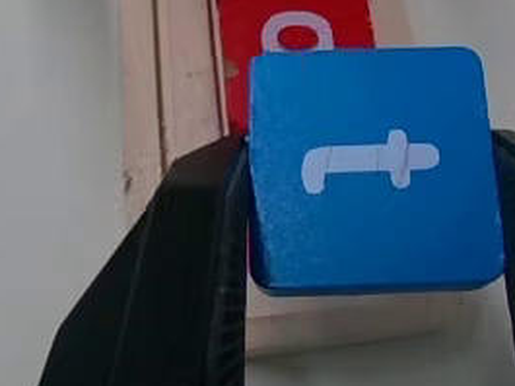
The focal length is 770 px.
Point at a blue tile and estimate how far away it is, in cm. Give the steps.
Location: (372, 169)
Edges: (369, 51), (379, 292)
Size in the image = sqrt((379 - 369)**2 + (292 - 51)**2) = 241 px
Actual size ~ 3.0 cm
Distance from the camera = focal length * actual size / size in the image = 770 * 3.0 / 241 = 9.6 cm
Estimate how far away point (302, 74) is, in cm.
9.7
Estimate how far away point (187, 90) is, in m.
0.155
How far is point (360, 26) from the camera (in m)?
0.158
